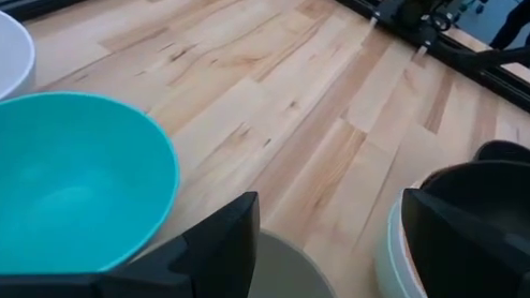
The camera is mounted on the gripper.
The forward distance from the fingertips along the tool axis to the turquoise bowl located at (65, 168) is 159 mm.
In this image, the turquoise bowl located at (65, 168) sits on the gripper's left.
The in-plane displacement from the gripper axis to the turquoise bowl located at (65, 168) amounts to 199 mm left and 58 mm down.
